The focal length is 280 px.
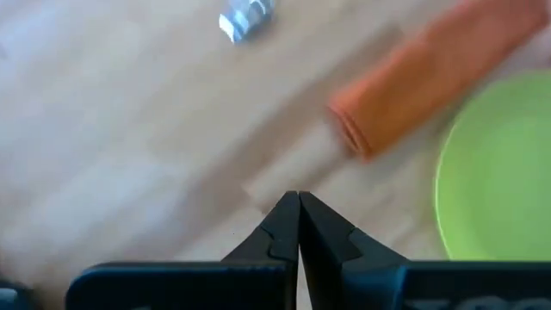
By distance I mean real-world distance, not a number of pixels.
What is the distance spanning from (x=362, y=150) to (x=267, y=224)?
201 mm

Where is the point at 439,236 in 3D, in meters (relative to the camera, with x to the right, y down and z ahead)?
(0.165, 0.080, 0.282)

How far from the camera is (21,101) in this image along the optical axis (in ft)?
0.858

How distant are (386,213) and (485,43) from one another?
19.6 cm

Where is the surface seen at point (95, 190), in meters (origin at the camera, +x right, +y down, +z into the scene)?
(-0.172, 0.031, 0.262)

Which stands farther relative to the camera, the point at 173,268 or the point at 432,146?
the point at 432,146

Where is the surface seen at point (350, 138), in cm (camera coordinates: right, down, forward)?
(6.9, -1.8, 26.2)

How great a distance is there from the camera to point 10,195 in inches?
10.10

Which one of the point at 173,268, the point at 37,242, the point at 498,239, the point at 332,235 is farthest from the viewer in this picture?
the point at 498,239

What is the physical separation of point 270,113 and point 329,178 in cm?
8.7

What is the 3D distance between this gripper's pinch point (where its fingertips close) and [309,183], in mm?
168

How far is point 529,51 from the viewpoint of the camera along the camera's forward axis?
11.90 inches

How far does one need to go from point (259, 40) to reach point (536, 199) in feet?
1.091

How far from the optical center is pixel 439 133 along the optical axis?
0.289 meters

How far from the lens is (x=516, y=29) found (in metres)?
0.276

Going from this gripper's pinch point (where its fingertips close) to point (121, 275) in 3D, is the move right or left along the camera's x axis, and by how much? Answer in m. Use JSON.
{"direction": "left", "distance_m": 0.029}

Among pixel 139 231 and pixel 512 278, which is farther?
pixel 139 231

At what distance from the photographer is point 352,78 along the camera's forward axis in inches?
11.25

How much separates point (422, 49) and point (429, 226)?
0.177 meters

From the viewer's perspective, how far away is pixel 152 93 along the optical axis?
27.1cm

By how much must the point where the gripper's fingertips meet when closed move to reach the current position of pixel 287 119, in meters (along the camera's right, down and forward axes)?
(-0.001, -0.057, 0.169)

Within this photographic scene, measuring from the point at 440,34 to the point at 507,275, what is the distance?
30.6 cm

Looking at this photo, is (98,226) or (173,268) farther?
(98,226)

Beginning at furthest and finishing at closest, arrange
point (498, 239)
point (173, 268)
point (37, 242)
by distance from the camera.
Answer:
point (498, 239) > point (37, 242) > point (173, 268)

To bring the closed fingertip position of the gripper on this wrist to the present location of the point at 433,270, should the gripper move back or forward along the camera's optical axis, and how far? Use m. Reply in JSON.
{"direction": "back", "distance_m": 0.075}

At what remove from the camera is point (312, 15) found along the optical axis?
0.940 ft

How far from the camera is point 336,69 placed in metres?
0.285
